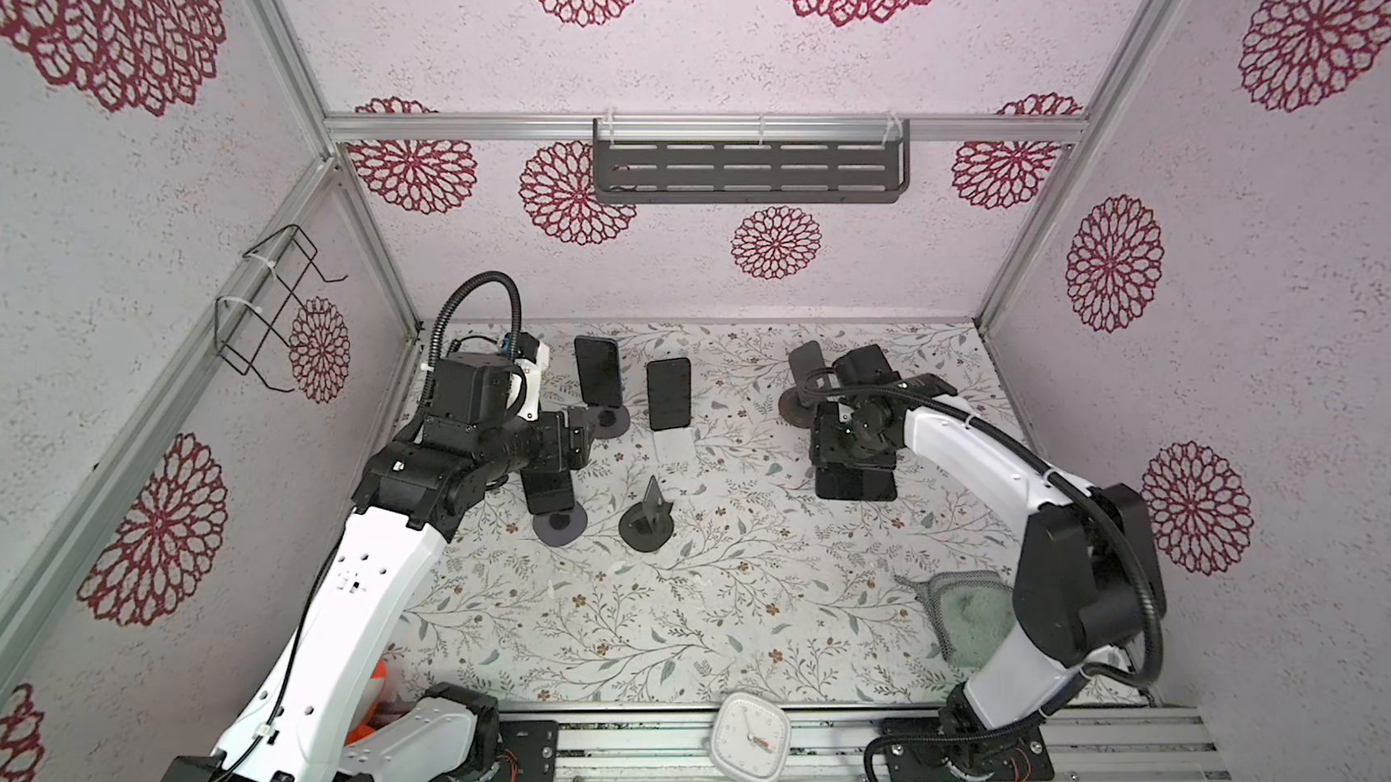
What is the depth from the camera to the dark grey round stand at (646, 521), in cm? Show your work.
Actual size ≈ 10.0 cm
Edge pixels: (624, 543), (669, 499)
Size in pixels = √((669 − 624)² + (543 − 499)²) = 63 px
Focal length ≈ 610 px
Depth = focal length × actual size ÷ size in pixels = 610 × 10.0 ÷ 63 = 96.8 cm
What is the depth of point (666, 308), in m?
1.26
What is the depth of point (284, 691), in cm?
39.8
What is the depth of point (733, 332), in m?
1.23
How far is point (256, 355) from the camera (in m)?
0.75
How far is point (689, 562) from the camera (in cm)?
92.0
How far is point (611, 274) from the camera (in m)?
1.20
